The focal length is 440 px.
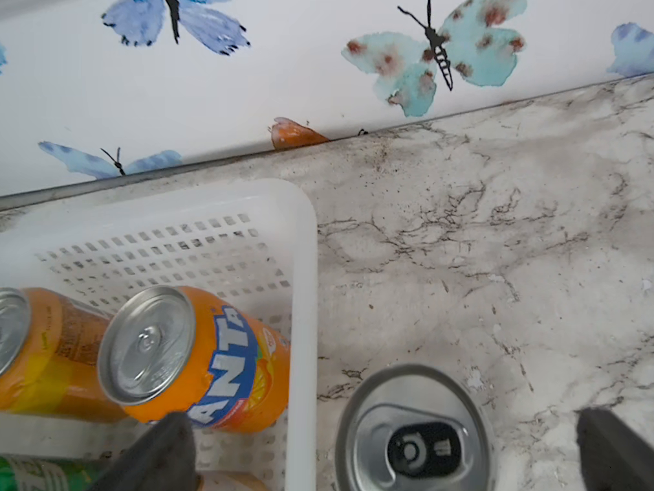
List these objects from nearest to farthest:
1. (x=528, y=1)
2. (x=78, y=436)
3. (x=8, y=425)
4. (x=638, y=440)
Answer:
(x=638, y=440), (x=528, y=1), (x=8, y=425), (x=78, y=436)

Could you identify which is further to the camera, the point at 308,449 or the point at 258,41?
the point at 258,41

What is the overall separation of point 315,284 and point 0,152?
0.42 meters

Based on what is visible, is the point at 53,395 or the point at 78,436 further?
the point at 78,436

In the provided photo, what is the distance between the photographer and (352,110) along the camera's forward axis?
0.39m

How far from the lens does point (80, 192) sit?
50.2cm

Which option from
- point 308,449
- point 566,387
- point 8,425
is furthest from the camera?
point 8,425

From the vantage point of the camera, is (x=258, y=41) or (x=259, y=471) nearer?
(x=259, y=471)

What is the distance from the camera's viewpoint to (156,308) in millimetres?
240

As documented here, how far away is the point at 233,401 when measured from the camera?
25.5 centimetres

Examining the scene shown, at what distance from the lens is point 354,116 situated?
0.40m

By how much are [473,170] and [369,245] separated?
10.4 cm

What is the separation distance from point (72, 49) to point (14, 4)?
44 millimetres

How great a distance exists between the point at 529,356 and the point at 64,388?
0.936 feet

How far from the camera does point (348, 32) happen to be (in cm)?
32.8

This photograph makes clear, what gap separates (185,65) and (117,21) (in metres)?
0.06

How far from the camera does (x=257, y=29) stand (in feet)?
1.09

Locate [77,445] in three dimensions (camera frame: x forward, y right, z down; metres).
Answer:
(0.362, -0.180, 0.134)

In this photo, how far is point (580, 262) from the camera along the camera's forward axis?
291mm

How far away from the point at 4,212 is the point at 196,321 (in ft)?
1.30

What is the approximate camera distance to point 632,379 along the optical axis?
257 millimetres

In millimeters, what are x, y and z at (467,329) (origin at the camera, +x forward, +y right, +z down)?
(301, 99, 53)

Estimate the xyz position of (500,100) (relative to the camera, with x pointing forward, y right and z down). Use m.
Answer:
(0.368, 0.158, -0.123)
